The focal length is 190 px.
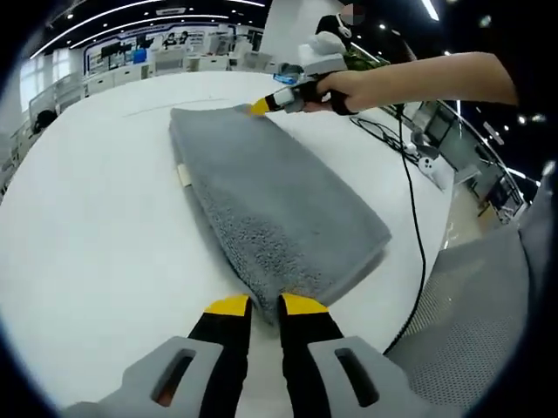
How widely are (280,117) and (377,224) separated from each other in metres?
0.33

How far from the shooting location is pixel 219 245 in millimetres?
157

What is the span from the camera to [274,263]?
128 mm

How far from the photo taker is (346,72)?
18.6 cm

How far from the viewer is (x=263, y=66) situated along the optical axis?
2.16m

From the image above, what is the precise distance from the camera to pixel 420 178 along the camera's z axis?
0.42 meters

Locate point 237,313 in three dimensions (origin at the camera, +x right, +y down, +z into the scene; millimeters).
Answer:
(-19, 52, 84)

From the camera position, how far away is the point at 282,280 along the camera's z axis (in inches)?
4.74

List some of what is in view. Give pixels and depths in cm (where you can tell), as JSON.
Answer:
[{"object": "grey towel", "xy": [270, 200], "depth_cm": 16.7}, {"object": "white table", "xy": [78, 226]}]

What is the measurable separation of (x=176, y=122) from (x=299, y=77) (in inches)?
29.12

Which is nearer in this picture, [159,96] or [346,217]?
[346,217]

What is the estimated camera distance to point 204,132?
0.759 feet

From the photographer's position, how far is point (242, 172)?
18.8cm

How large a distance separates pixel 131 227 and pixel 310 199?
0.18 meters

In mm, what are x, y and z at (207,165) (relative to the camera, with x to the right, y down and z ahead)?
(-71, -50, 187)

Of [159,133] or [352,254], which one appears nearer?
[352,254]

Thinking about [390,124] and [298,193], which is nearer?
[298,193]

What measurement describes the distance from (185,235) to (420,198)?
0.46 m
